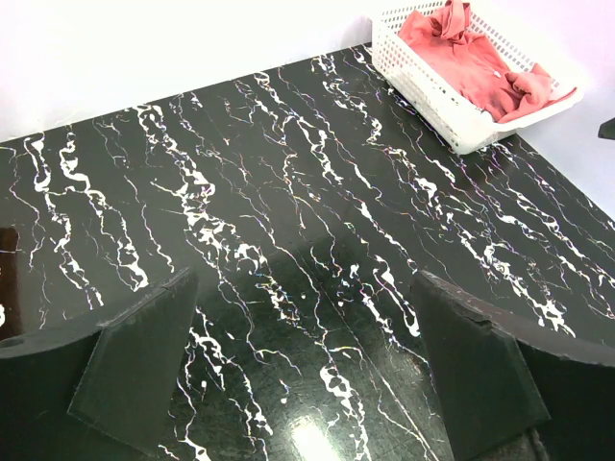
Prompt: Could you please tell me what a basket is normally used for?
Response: Holding or carrying items.

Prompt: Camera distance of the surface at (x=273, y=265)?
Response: About 49.5 cm.

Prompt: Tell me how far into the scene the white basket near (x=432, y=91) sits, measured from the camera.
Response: Around 62.1 cm.

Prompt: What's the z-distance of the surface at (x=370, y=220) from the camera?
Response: Looks like 55.6 cm.

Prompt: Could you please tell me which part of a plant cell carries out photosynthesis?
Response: The chloroplast.

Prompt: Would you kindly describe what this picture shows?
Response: Two dark gripper fingers are above a black surface with white marble-like veins, with a white basket holding reddish cloth near the wall at the upper right.

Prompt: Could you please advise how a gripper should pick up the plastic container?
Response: Grip it gently by the rim.

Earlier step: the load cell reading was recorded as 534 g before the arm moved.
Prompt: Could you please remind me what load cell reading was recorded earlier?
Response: 534 g

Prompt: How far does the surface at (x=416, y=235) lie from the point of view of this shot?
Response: The depth is 55.5 cm.

